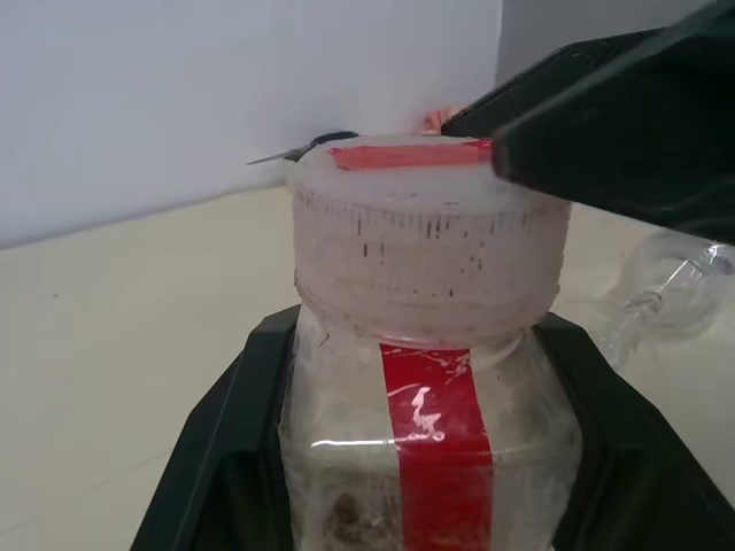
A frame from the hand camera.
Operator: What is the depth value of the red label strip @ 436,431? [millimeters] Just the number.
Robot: 58
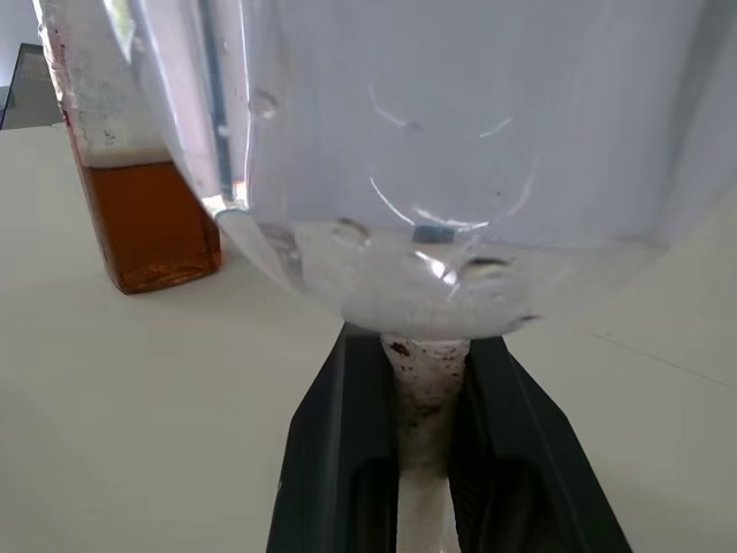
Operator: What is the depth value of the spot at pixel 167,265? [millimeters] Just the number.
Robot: 223
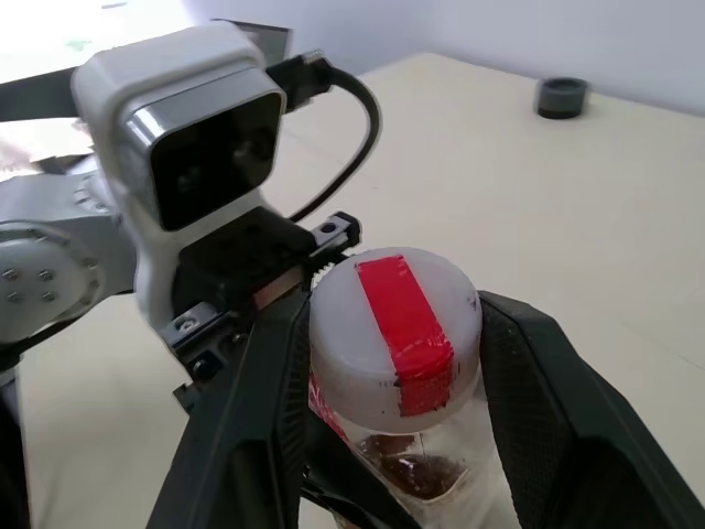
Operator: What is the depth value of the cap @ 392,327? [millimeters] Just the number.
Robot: 87
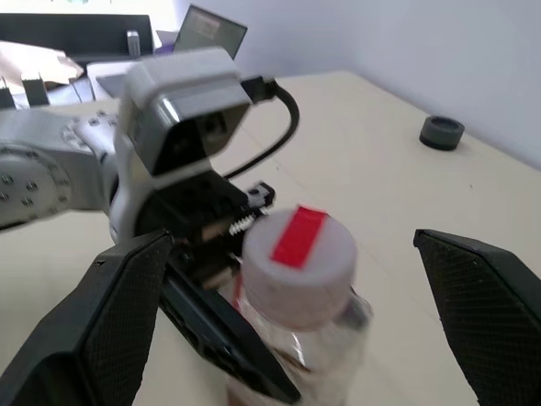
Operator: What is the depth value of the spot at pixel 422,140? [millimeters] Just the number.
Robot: 633
